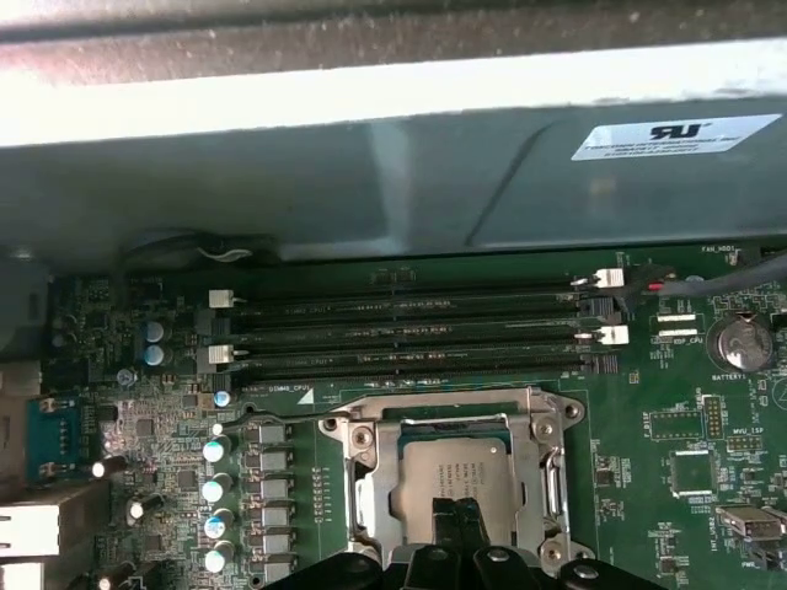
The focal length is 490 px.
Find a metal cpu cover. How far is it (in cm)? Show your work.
Pixel: (413, 457)
Endpoints: (345, 491), (564, 479)
Apparent span = √((564 - 345)² + (491 - 479)²) = 219 px
True span ≈ 8.2 cm
Distance = focal length · true span / apparent span = 490 · 8.2 / 219 = 18.3 cm
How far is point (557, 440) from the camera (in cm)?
18.4
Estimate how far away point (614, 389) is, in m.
0.19
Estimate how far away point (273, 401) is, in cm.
19.3
